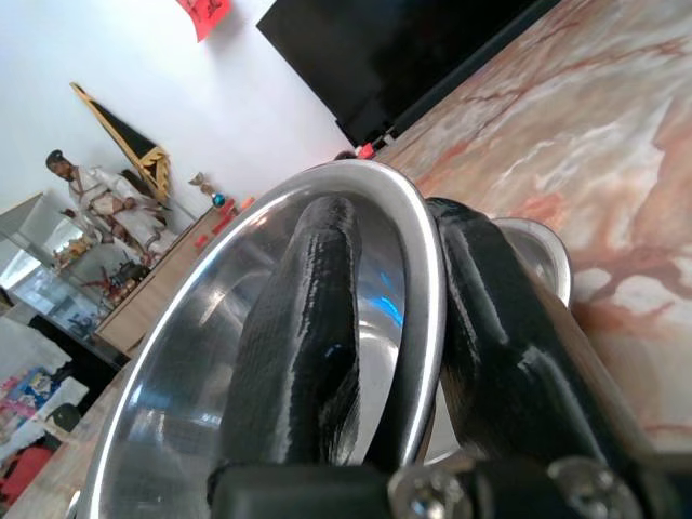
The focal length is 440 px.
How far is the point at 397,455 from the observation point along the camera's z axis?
62 millimetres

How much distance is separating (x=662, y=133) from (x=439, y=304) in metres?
0.289

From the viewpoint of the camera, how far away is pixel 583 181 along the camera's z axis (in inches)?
11.60

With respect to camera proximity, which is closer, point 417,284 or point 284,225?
point 417,284

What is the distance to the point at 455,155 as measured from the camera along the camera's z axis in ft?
1.710

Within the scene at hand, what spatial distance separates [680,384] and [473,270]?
0.473ft

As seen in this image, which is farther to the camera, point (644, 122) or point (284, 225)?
point (644, 122)

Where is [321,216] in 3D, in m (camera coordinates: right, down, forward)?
(-0.005, -0.008, 0.087)

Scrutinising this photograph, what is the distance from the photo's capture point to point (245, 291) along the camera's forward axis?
0.160 meters

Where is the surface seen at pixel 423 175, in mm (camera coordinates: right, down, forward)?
(100, -100, 549)

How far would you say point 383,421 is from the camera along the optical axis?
0.218 ft

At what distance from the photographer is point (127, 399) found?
144 mm

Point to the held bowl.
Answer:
(207, 454)

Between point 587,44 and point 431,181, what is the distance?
0.220 meters

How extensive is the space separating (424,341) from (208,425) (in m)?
0.109

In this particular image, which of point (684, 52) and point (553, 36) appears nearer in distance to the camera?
point (684, 52)

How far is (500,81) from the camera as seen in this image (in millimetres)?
613

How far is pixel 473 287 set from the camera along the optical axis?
67 mm
